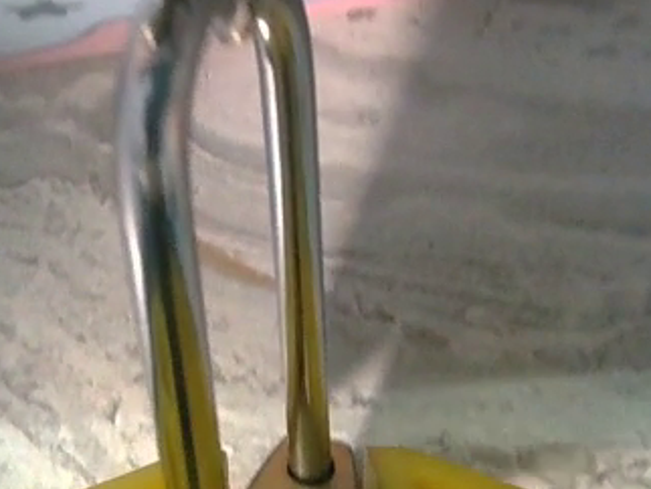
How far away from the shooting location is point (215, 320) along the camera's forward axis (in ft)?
0.327

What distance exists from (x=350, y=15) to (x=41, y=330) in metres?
0.057

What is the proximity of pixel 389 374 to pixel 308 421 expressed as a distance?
0.059ft

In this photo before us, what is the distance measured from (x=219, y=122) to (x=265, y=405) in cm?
3.6

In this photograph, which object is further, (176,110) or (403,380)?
(403,380)

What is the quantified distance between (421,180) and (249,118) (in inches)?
0.87

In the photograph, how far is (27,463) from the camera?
0.105 meters

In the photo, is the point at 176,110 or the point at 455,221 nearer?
the point at 176,110

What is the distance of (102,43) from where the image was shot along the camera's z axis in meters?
0.096

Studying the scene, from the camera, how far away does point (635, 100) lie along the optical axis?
0.297 ft

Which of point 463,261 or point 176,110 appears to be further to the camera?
point 463,261

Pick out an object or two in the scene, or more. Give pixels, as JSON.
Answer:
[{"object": "silvery shackle", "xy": [290, 217]}]

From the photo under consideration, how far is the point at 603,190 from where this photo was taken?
0.092m

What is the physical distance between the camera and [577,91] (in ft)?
0.299

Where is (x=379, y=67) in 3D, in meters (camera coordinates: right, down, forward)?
(0.006, -0.021, 0.094)

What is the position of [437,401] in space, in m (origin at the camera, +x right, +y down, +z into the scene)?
(0.013, 0.019, 0.097)

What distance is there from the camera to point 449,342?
0.096 metres

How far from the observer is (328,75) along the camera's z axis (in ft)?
0.311
